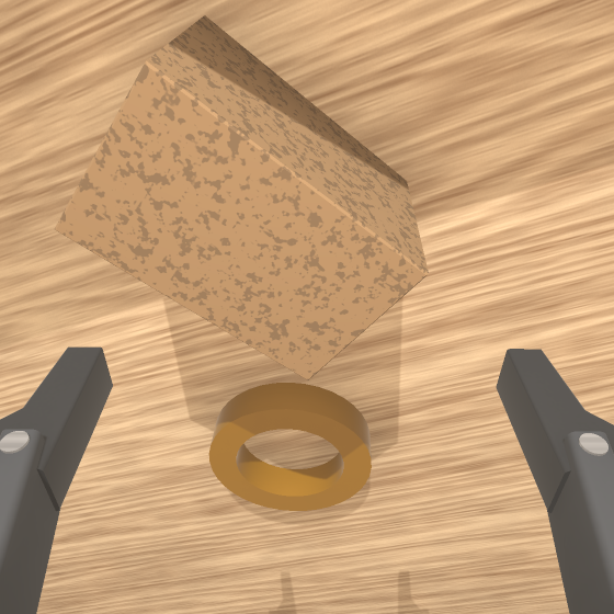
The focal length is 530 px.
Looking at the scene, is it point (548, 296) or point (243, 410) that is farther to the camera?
point (243, 410)

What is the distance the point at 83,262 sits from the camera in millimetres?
308

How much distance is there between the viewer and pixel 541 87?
23.8 centimetres

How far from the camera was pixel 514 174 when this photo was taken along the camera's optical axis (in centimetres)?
26.3

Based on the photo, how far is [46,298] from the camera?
0.33 metres

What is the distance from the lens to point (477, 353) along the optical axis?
33.4cm

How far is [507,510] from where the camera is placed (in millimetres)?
433

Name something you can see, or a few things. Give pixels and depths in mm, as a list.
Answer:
- box (247, 204): 185 mm

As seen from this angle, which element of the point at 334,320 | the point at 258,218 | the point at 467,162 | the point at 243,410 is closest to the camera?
the point at 258,218

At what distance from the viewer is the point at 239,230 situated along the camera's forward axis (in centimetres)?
19.1

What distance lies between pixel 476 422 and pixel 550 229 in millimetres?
153

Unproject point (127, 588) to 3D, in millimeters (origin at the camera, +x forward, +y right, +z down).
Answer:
(552, -187, 293)

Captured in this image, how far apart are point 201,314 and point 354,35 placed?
137mm

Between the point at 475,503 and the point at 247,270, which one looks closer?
the point at 247,270

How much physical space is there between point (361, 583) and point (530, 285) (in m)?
0.36

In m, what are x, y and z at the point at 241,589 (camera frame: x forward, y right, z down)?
(0.540, -0.066, 0.287)

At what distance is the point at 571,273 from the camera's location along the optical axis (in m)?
0.29

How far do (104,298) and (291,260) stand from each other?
0.17 m
